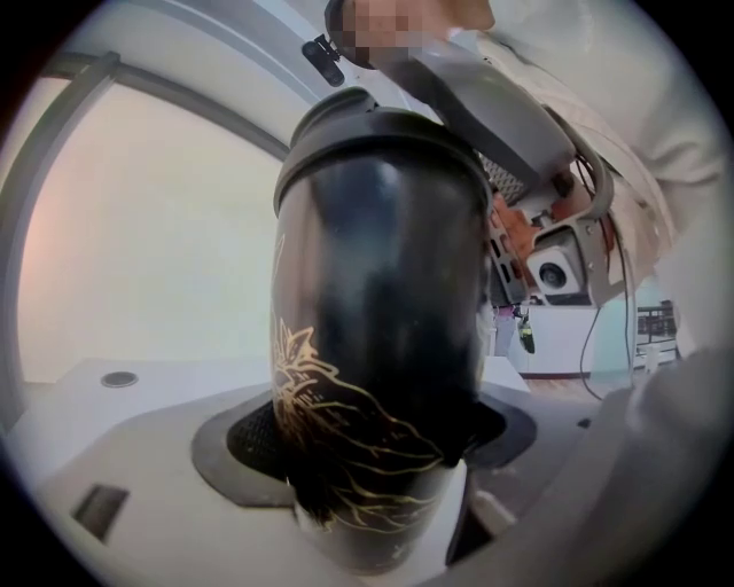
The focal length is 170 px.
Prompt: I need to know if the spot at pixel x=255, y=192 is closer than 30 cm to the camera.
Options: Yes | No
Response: No

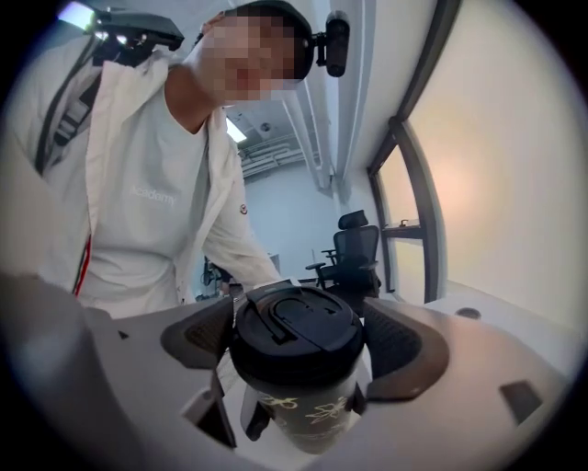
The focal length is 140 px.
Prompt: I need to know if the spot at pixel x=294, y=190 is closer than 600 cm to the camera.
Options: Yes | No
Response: Yes

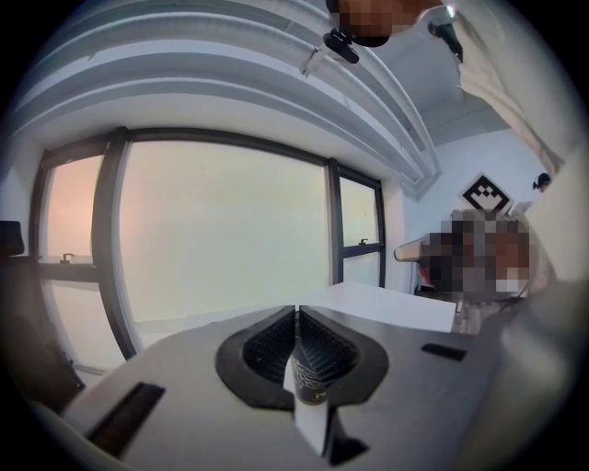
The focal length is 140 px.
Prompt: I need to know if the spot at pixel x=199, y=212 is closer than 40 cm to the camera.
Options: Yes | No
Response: No

